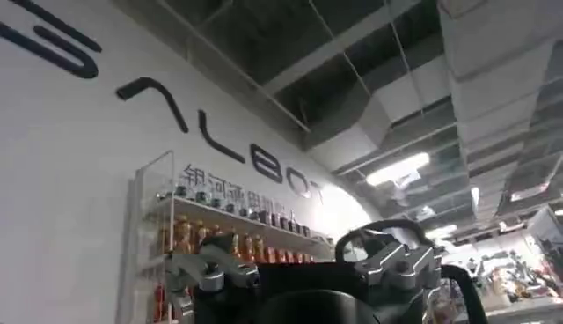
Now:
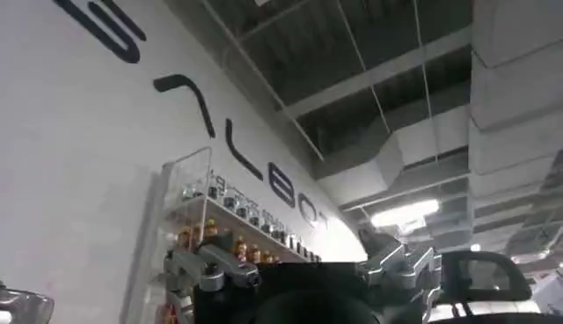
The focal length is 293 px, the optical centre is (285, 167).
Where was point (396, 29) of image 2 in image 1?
out of view
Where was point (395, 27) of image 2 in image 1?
out of view
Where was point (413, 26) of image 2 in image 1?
out of view
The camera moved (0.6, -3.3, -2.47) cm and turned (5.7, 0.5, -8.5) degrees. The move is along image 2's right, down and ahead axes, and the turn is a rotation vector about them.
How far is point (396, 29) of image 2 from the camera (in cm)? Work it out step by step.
Same point in image 1: out of view, so can't triangulate
Estimated depth ≈ 256.1 cm
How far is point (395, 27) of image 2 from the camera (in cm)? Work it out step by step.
Same point in image 1: out of view, so can't triangulate
Estimated depth ≈ 256.6 cm
